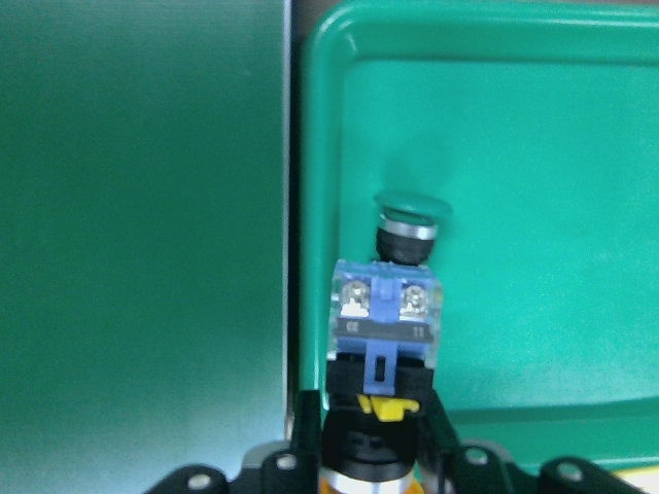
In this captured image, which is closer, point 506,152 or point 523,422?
point 506,152

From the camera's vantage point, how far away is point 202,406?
7.84 inches

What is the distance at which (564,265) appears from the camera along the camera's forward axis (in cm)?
26.9

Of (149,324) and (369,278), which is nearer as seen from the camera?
(369,278)

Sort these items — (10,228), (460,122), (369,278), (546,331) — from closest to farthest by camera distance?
(369,278), (10,228), (460,122), (546,331)

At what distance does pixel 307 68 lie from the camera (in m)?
0.21

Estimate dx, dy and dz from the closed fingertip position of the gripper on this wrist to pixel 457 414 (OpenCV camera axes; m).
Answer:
(0.063, 0.042, 0.126)

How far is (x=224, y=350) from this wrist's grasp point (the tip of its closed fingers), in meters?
0.07

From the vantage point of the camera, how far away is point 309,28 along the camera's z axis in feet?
0.77

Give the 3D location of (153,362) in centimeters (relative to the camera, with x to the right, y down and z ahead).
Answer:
(-7.2, 4.7, 19.4)

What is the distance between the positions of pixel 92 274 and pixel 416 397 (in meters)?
0.13

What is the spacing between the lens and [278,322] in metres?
0.19

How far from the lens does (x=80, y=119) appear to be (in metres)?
0.17

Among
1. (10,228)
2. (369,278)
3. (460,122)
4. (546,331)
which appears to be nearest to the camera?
(369,278)

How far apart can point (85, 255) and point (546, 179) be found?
0.23 m

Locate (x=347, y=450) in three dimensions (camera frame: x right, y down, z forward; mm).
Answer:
(5, 59, 138)

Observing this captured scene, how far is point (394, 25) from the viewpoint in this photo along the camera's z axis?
21.7cm

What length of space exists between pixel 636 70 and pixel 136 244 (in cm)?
25.7

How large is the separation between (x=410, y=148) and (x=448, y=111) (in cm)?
2.6

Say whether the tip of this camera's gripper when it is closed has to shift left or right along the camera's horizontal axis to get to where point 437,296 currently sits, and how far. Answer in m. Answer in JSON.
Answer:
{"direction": "right", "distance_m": 0.021}

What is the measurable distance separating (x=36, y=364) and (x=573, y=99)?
27.9 centimetres

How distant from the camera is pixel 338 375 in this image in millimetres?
144

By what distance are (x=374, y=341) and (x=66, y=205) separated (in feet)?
0.41

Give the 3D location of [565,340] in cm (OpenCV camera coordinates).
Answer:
(13.7, 5.4, 28.0)

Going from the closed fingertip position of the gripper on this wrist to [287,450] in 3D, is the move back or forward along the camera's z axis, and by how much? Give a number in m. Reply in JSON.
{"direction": "back", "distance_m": 0.043}

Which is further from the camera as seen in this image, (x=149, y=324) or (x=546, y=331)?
(x=546, y=331)

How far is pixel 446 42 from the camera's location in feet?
0.75
